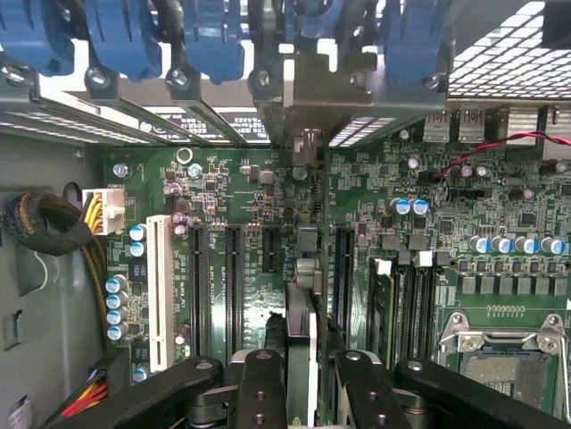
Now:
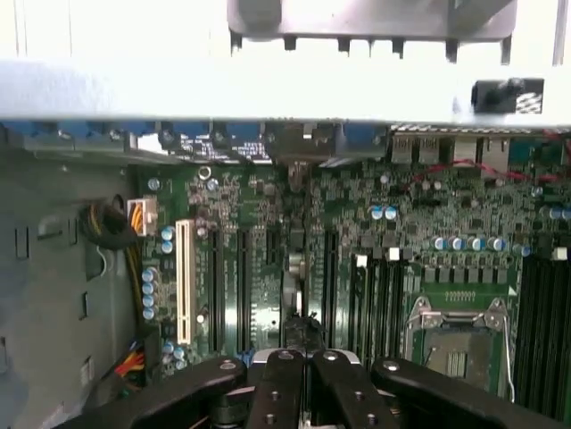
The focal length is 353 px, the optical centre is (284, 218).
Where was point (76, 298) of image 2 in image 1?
[4, 319]
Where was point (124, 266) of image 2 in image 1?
[83, 274]
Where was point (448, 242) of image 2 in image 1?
[491, 243]
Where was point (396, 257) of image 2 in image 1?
[428, 263]
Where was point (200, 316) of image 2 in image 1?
[179, 337]
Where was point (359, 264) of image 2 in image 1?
[380, 272]
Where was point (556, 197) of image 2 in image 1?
out of view
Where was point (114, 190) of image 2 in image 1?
[67, 177]
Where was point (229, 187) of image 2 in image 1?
[216, 173]
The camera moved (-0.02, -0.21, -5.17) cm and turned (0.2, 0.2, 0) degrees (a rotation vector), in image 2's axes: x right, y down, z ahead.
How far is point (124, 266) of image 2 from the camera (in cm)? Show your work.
Match in image 1: (83, 274)
Lens distortion: small
Corrected for the turn = (83, 274) rotated by (-0.2, -0.2, 0) degrees = (81, 275)
Shift in x = 81 - 124 = -43 px
Pixels from centre = 81 - 284 = -203 px
Depth = (focal length × move right - pixels from centre × move ahead) / shift = (353 × (-0.02) - (-203) × (-5.17)) / (-43) = (-7.06 - 1049.51) / (-43) = -1056.57 / (-43) = 24.6 cm
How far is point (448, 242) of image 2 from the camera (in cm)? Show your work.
Match in image 1: (491, 243)
Lens distortion: small
Corrected for the turn = (491, 243) rotated by (-0.2, -0.2, 0) degrees = (489, 244)
Shift in x = 489 - 448 = 41 px
Pixels from centre = 489 - 284 = 205 px
Depth = (focal length × move right - pixels from centre × move ahead) / shift = (353 × (-0.02) - 205 × (-5.17)) / 41 = (-7.06 - (-1059.85)) / 41 = 1052.79 / 41 = 25.7 cm
